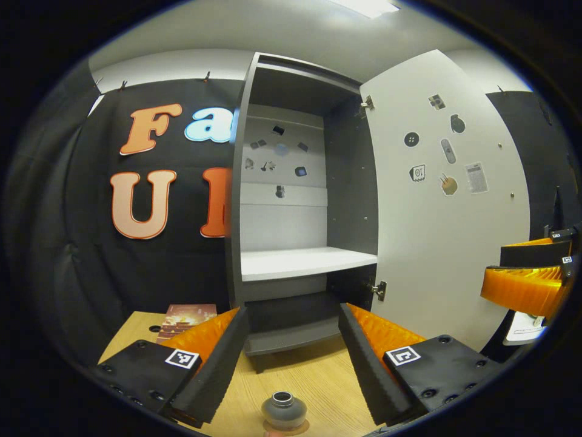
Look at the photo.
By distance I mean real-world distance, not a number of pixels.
dist pixel (200,357) to pixel (283,237): 58 cm
viewer distance to pixel (212,244): 71 cm
lens-to-pixel (147,212) distance: 62 cm
pixel (283,237) depth: 65 cm
Euclidean pixel (212,244)–pixel (154,138): 61 cm
est. distance pixel (193,190) to pixel (299,77): 60 cm
depth reading for pixel (154,138): 63 cm
front-most of pixel (299,77), pixel (193,190): pixel (299,77)
